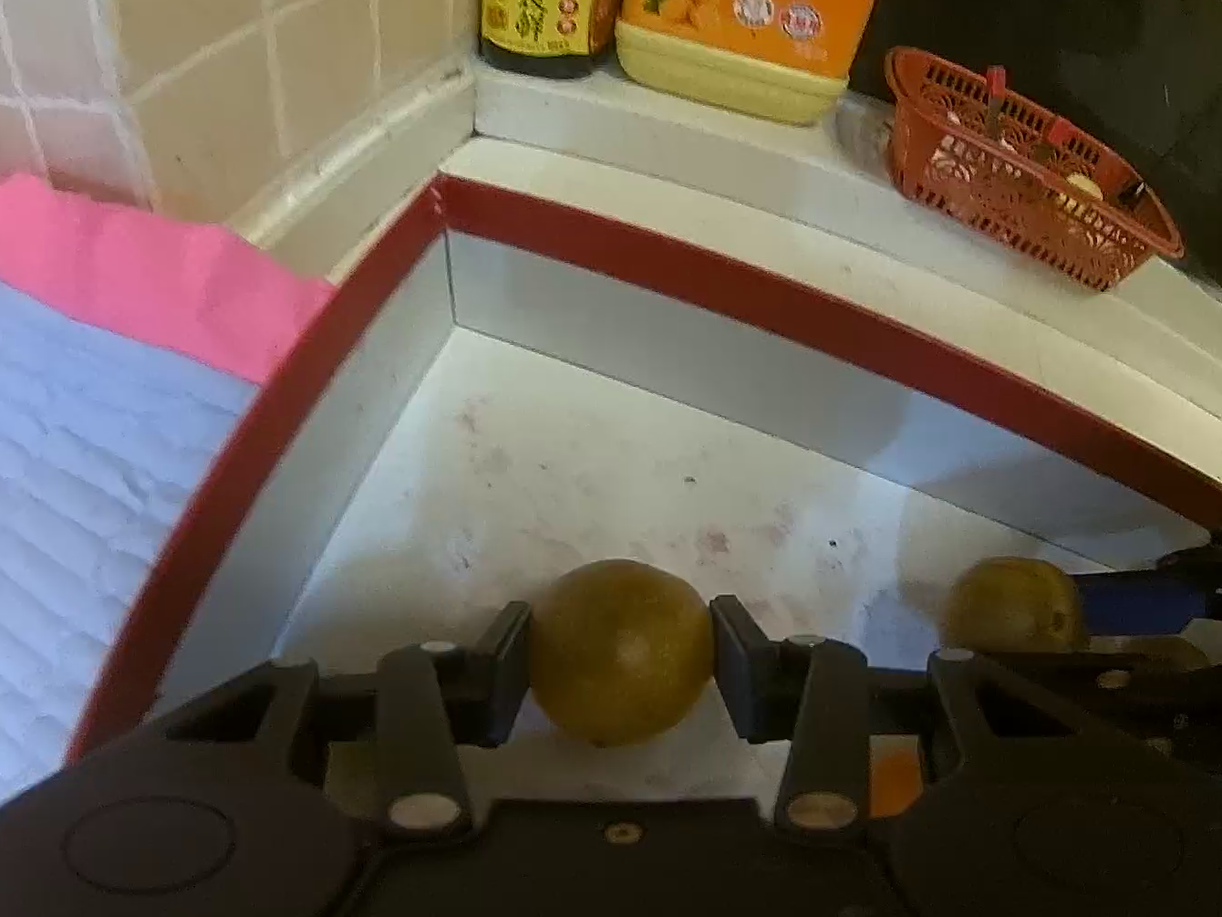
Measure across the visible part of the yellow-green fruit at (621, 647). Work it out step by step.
True size ≈ 4.0 cm
Edge pixels: (621, 559), (621, 745)
Apparent size = 745 - 559 = 186 px
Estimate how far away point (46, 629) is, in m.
0.156
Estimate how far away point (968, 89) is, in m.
0.375
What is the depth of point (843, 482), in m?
0.223
